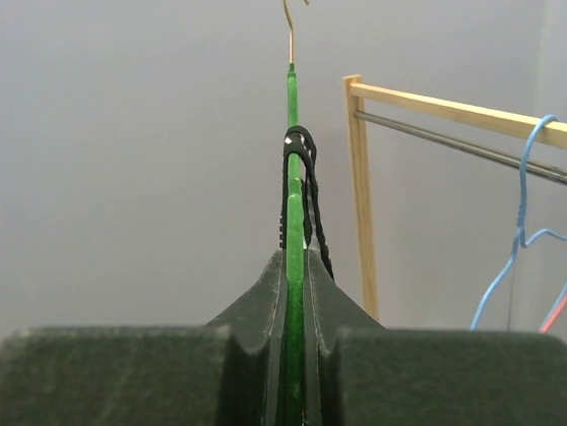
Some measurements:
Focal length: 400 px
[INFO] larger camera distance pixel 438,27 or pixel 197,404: Pixel 438,27.
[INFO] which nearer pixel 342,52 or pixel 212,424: Pixel 212,424.
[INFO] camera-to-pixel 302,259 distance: 11.9 cm.
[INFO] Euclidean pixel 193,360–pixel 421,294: 75.4 cm.
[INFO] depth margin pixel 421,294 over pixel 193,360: 69.3 cm.
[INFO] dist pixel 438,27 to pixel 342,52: 14.0 cm.
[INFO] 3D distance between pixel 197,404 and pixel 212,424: 0.3 cm.
